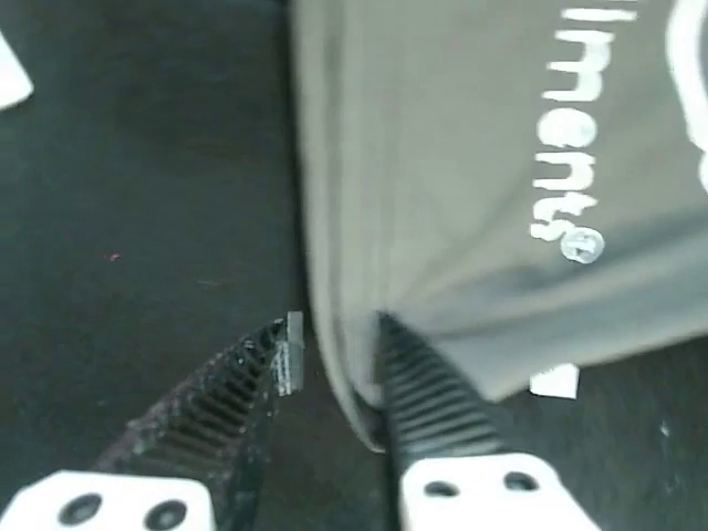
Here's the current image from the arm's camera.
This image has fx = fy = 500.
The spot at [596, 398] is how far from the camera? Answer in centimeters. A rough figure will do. 18 centimeters
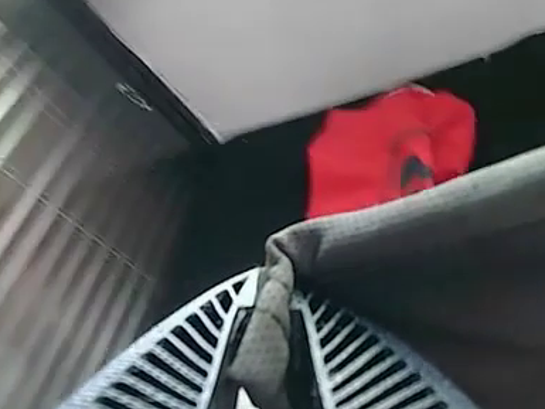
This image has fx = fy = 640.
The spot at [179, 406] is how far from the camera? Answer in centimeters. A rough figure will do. 9 centimeters
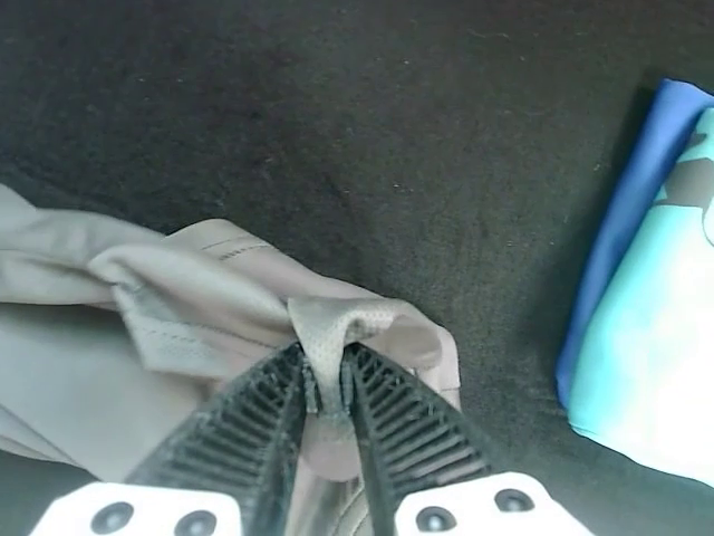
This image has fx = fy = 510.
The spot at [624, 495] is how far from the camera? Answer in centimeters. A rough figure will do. 25 centimeters
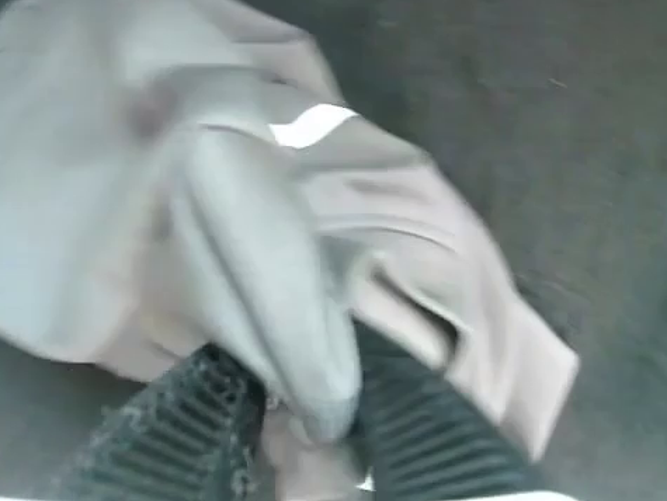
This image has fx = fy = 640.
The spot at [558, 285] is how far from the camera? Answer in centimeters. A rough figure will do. 23 centimeters
